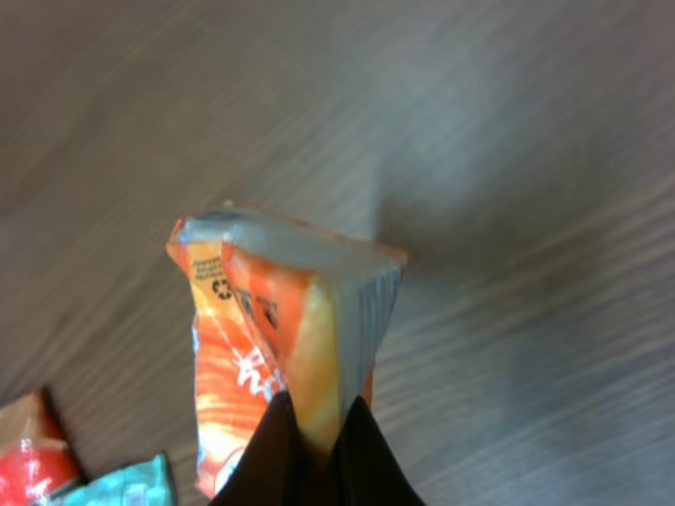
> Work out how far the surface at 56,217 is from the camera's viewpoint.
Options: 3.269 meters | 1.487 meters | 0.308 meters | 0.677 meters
0.308 meters
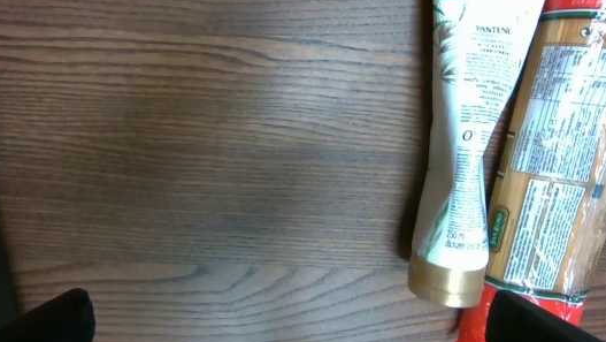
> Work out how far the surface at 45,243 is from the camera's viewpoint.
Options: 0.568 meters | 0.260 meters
0.260 meters
